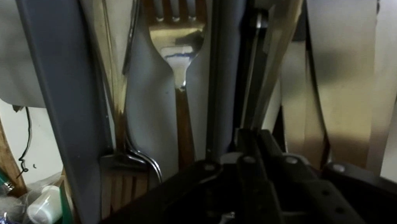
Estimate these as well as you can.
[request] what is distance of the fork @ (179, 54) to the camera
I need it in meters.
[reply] 0.20 m
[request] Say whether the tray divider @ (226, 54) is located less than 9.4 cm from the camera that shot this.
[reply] No
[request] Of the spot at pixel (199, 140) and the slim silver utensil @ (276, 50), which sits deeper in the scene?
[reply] The spot at pixel (199, 140)
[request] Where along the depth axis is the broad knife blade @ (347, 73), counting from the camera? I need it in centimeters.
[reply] 18 cm
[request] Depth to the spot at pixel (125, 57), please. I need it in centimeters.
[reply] 19 cm
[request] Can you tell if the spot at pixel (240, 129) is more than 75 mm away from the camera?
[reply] Yes
